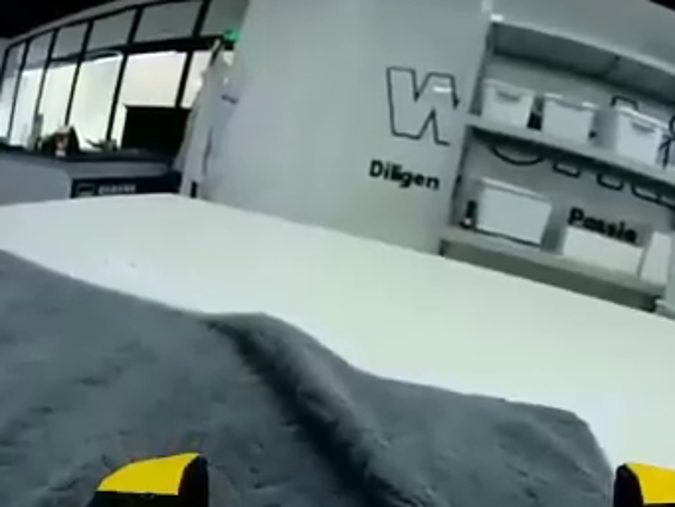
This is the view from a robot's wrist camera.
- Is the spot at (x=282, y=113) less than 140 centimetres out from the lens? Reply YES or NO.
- NO
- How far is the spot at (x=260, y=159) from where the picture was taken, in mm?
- 2791 millimetres
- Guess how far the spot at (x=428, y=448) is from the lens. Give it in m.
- 0.226 metres
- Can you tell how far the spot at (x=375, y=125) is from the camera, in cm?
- 261.1 centimetres
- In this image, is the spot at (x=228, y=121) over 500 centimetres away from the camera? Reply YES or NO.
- NO
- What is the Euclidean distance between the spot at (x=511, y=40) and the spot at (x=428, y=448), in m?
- 2.332 metres
